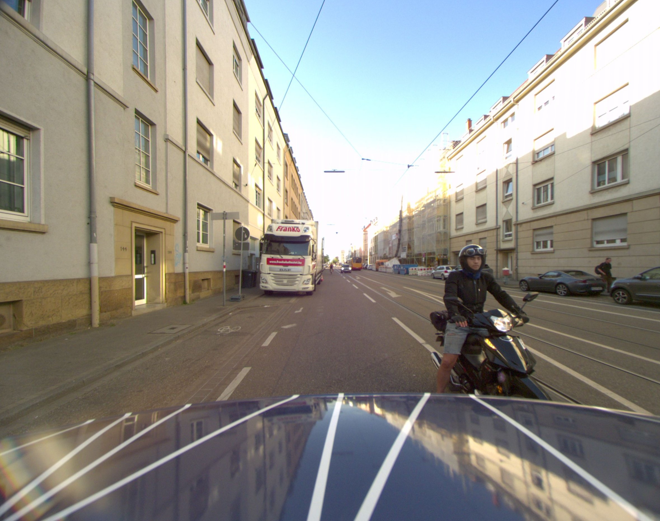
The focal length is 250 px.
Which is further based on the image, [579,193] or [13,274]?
[579,193]

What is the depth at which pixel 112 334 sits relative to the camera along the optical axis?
5814 mm

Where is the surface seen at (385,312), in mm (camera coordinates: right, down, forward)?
(1879, 1752, 8458)

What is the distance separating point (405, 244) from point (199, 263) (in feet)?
123

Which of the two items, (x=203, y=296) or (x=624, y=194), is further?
(x=624, y=194)

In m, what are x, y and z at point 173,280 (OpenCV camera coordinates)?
(-5.20, 0.68, 8.78)

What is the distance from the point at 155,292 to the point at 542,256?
22.1 metres

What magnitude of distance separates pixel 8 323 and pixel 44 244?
56.1 inches

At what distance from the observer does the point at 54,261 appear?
16.8 feet

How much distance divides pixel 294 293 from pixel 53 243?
763 cm

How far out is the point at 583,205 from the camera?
14.3m

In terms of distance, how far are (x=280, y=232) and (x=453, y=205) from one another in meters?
25.5

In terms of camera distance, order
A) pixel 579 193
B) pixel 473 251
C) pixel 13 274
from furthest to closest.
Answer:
pixel 473 251 > pixel 579 193 > pixel 13 274

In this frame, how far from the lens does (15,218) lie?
4.76m

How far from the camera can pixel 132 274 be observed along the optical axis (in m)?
7.15

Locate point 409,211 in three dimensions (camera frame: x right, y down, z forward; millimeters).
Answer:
(14344, -8785, 45080)

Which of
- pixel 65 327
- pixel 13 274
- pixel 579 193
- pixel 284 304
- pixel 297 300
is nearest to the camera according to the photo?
pixel 13 274

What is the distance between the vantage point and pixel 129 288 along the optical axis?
22.7 feet

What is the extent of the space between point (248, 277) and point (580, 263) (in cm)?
1952

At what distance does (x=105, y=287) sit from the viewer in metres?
6.16

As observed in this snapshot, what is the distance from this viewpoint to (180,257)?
30.3ft

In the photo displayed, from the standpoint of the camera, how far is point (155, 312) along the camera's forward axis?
7.81 meters

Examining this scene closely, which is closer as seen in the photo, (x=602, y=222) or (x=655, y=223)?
(x=655, y=223)
